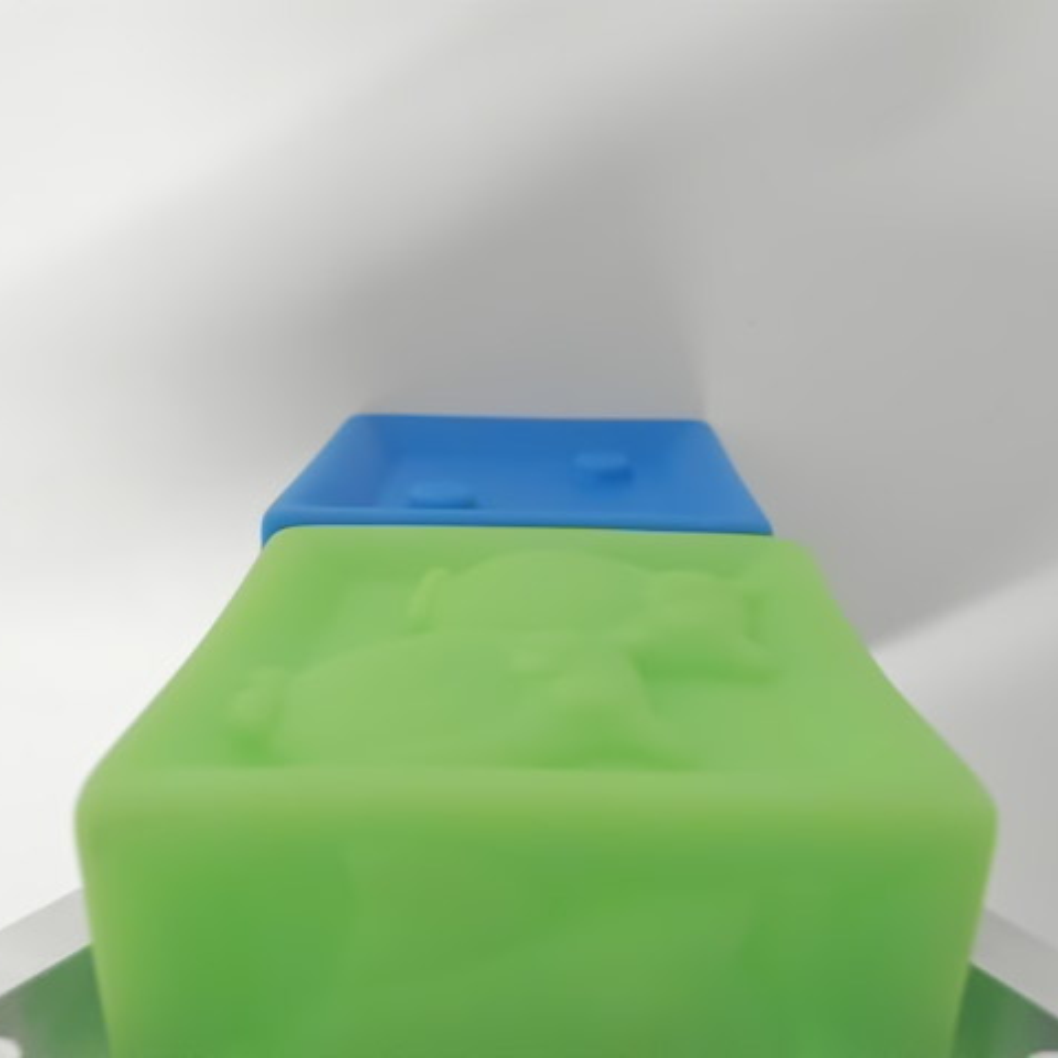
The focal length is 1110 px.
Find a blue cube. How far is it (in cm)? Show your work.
Location: (660, 474)
Opposite edges: (297, 477), (732, 471)
Apparent size = √((732 - 297)² + (477 - 471)²) = 435 px
Physical size ≈ 5.6 cm
Depth = focal length · physical size / apparent size = 1110 · 5.6 / 435 = 14.3 cm
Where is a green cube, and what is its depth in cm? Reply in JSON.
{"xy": [474, 792], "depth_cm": 6.9}
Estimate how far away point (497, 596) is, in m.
0.093
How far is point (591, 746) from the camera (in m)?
0.075
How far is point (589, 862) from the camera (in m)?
0.070
